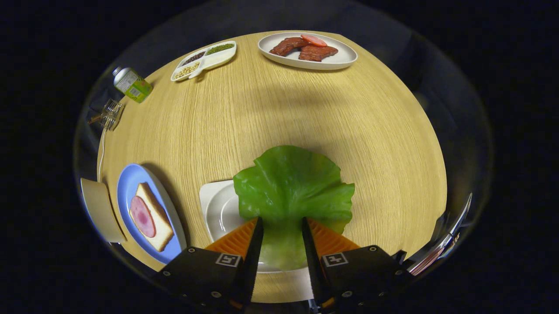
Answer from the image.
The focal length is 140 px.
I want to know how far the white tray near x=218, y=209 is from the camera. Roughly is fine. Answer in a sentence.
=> That's 15 centimeters.
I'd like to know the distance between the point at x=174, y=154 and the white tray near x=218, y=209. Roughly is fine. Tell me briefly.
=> Approximately 12 centimeters.
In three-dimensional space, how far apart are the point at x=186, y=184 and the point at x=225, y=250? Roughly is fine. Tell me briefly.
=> Around 13 centimeters.
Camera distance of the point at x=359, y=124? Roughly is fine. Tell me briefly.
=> About 17 centimeters from the camera.
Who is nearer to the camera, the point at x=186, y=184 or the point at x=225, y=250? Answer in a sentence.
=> Pretty sure it's the point at x=225, y=250.
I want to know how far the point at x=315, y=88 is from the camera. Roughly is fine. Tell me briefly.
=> Roughly 18 centimeters.
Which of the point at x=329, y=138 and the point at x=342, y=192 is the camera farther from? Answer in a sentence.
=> I'd go with the point at x=329, y=138.
